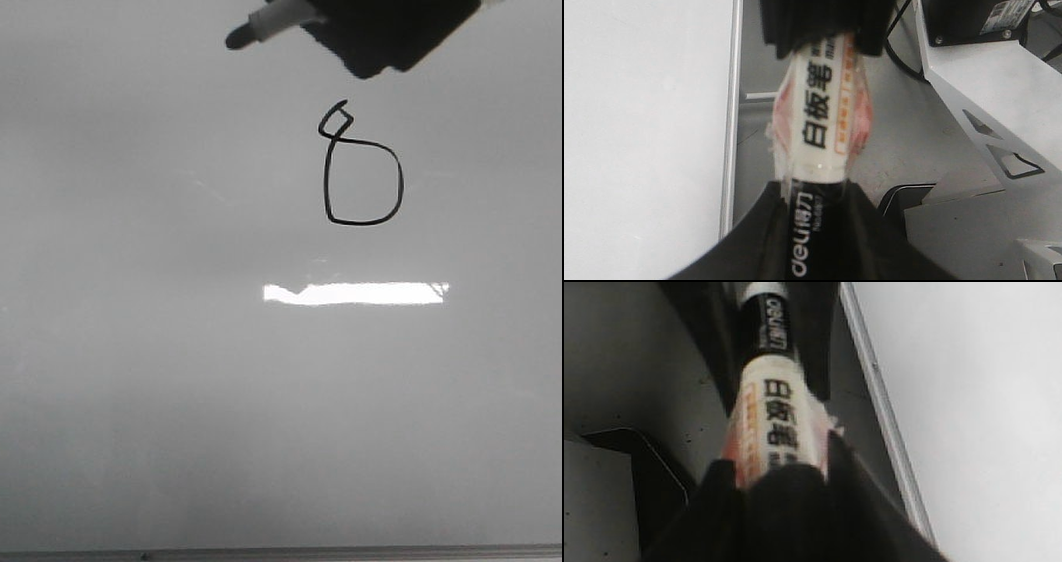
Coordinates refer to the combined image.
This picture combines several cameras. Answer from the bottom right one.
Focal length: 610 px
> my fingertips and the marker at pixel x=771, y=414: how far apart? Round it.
2 cm
